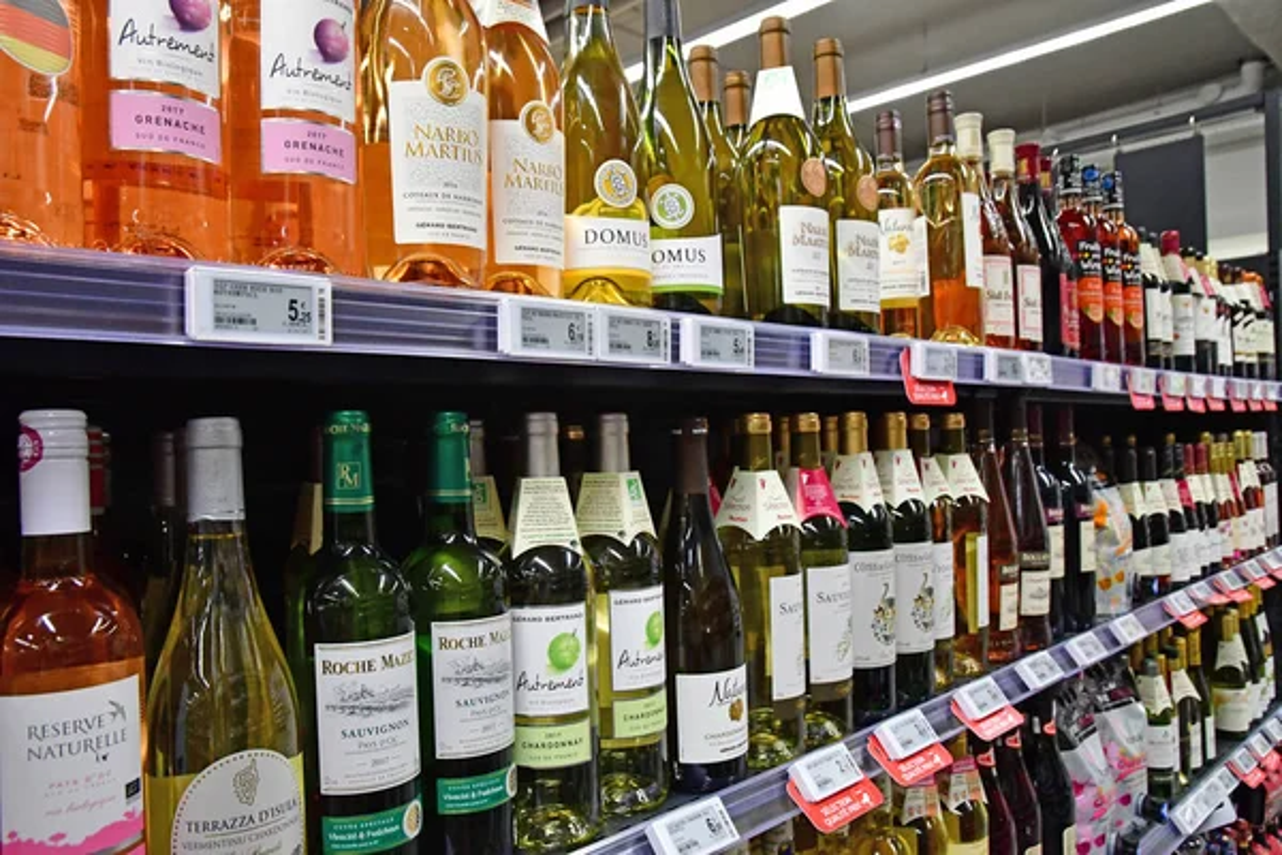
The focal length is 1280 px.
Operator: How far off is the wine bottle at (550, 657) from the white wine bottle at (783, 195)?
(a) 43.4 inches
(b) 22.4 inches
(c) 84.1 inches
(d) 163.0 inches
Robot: b
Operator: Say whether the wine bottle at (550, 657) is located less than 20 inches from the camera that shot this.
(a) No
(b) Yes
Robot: a
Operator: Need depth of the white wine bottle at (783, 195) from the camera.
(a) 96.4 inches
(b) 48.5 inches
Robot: b
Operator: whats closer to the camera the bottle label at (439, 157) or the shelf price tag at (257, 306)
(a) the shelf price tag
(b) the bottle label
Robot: a
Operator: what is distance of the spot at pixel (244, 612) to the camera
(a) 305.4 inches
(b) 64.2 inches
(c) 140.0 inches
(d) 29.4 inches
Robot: d
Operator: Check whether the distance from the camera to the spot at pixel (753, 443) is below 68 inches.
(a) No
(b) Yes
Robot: b
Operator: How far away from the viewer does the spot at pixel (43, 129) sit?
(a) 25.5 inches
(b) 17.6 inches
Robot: a
